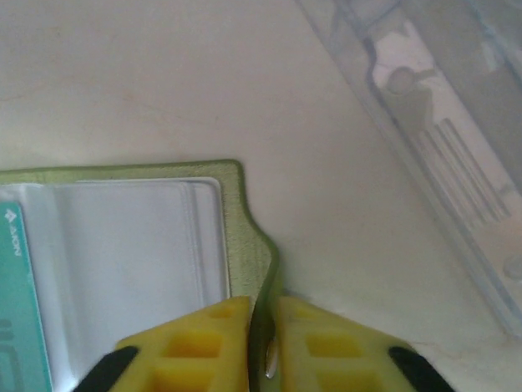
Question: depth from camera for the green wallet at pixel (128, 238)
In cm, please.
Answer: 12.9 centimetres

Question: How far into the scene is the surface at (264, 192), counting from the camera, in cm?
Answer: 11.0 centimetres

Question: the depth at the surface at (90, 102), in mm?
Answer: 124 millimetres

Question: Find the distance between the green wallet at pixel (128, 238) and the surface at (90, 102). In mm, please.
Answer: 54 millimetres

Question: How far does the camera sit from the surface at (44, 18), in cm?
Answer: 12.3 centimetres

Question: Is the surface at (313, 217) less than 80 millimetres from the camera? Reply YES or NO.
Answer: NO

